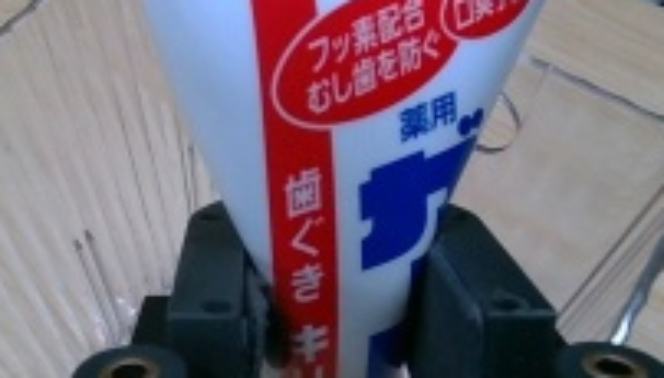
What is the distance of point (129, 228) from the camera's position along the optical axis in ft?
0.600

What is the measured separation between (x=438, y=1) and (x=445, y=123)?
0.044ft

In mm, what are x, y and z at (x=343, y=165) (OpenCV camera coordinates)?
(1, -2, 75)

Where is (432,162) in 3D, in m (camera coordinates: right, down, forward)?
(0.011, -0.003, 0.079)

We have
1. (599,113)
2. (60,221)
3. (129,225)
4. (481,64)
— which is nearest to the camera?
(481,64)

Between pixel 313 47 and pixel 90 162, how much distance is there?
0.346ft

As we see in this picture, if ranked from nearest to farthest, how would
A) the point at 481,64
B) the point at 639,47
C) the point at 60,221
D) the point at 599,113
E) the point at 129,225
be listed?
the point at 481,64
the point at 599,113
the point at 60,221
the point at 129,225
the point at 639,47

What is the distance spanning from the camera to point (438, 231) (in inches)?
3.51

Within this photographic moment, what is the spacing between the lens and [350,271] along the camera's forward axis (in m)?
0.082

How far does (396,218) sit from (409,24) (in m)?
0.022

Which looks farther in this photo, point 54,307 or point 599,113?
point 54,307

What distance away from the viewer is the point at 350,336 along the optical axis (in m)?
0.087

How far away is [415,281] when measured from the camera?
0.088 m

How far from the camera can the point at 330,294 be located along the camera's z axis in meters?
0.083

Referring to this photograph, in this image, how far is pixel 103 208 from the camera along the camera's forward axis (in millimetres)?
171

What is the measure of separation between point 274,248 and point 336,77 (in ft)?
0.070

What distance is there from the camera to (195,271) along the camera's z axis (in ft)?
0.264

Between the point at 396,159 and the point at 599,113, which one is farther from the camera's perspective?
the point at 599,113

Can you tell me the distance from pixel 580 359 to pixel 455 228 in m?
0.023

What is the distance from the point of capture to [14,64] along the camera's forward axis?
0.420 ft

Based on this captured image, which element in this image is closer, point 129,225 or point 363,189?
point 363,189

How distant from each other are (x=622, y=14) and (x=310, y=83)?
0.945 ft

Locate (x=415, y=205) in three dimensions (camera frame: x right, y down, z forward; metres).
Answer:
(0.009, 0.002, 0.081)
